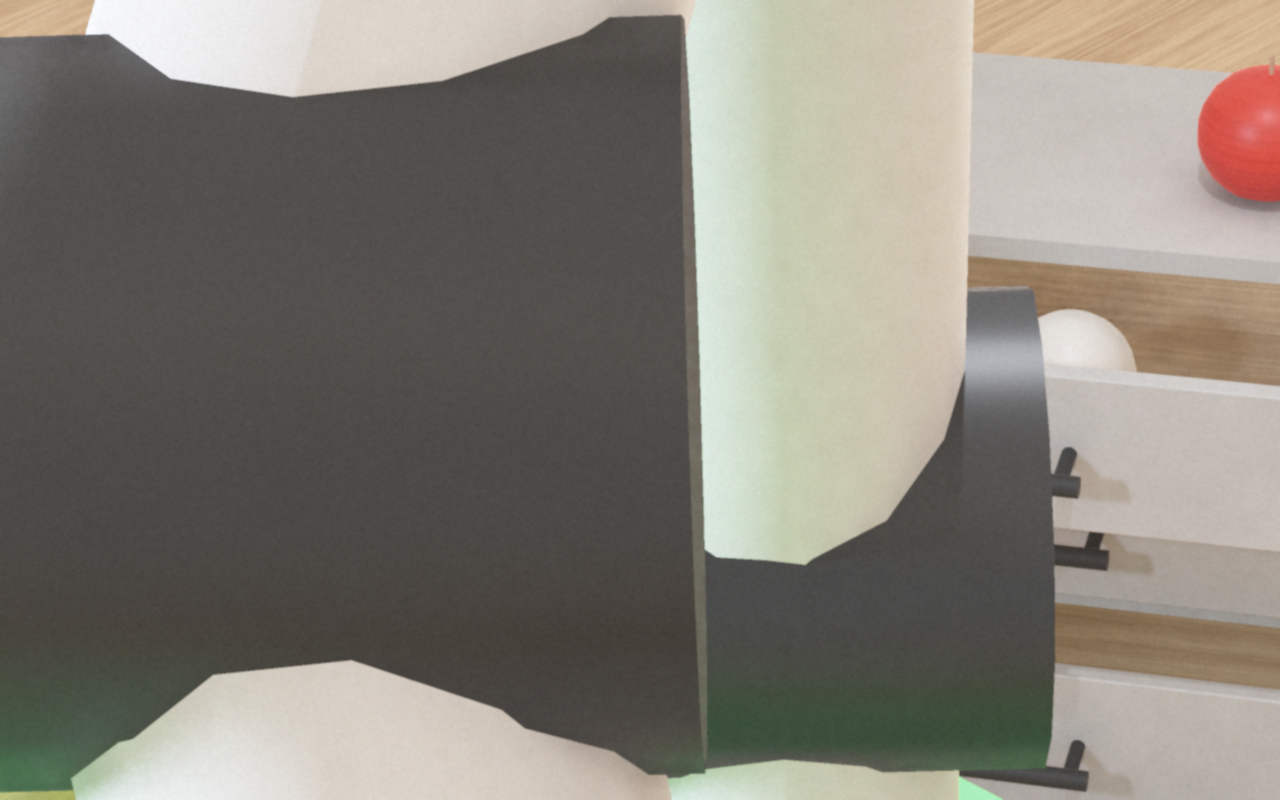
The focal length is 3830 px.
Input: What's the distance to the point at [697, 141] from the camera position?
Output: 53.8 cm
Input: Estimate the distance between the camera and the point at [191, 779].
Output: 38.2 cm
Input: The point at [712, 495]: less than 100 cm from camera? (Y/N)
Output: Y
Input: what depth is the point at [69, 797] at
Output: 79.9 cm
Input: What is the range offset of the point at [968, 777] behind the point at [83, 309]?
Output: 166.7 cm
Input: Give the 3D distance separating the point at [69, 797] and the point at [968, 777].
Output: 127.7 cm
